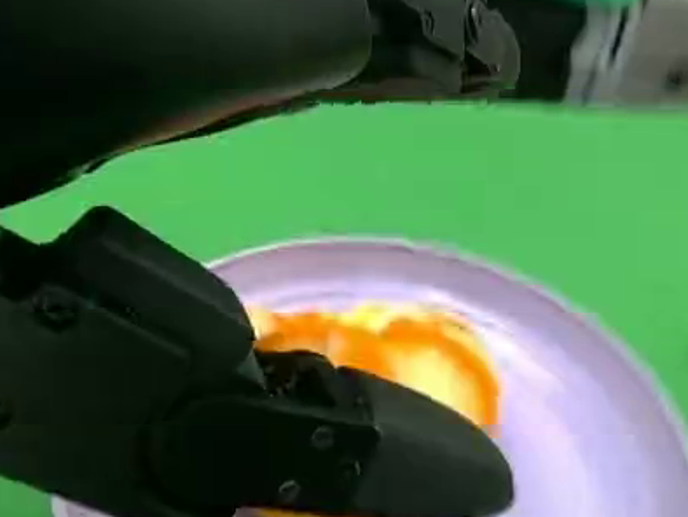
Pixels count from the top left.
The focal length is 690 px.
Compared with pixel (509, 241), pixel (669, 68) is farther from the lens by 2614 millimetres.
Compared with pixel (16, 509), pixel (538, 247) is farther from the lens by 153 millimetres.
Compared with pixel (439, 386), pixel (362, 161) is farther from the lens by 229 millimetres.
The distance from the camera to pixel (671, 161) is 477 millimetres.
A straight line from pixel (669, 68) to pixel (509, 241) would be 3065 millimetres long.
